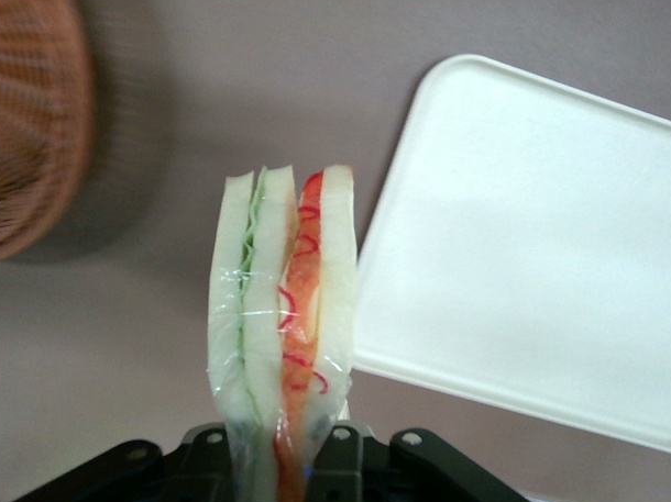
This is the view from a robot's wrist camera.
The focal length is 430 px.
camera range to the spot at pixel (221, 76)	12 in.
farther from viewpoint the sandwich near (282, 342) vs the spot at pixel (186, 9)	The spot at pixel (186, 9).
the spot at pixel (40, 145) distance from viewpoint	13 in.
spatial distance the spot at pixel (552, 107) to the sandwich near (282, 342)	11 in.
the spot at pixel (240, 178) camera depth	6 in.
